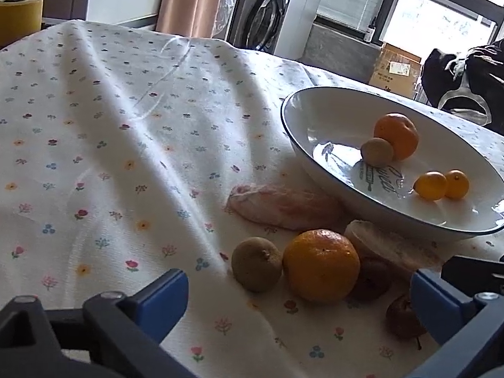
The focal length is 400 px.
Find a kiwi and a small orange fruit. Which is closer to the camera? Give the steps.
Kiwi: pixel (256, 261), depth ~ 19.1 cm
Small orange fruit: pixel (458, 182), depth ~ 32.7 cm
Compare the depths: 19.1 < 32.7
Answer: kiwi
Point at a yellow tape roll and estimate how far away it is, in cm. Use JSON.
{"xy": [10, 15], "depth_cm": 33.3}
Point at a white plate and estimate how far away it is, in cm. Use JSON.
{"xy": [327, 121], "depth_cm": 35.4}
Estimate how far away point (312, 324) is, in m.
0.192
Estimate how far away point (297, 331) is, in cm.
18.6
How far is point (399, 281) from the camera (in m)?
0.219
